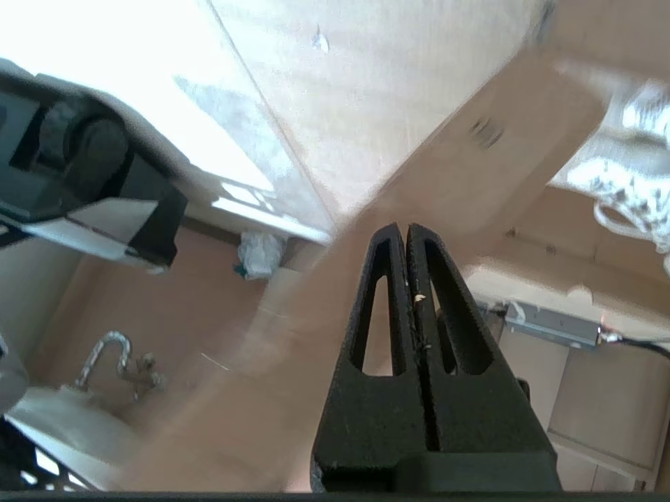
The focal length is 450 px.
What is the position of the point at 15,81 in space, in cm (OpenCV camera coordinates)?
(-58.8, -31.2, 86.9)

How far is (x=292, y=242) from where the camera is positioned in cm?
140.5

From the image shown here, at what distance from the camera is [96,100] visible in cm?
84.5

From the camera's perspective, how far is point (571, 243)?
44.7cm

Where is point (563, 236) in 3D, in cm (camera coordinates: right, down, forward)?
(23.6, -1.5, 44.9)

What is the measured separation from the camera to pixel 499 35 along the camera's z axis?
0.315 metres

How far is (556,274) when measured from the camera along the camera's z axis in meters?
0.445

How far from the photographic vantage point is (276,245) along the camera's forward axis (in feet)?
4.899

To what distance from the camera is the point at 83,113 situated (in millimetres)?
851

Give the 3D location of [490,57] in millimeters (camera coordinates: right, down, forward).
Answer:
(120, -149, 338)

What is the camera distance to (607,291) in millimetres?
437

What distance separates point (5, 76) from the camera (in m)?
0.871
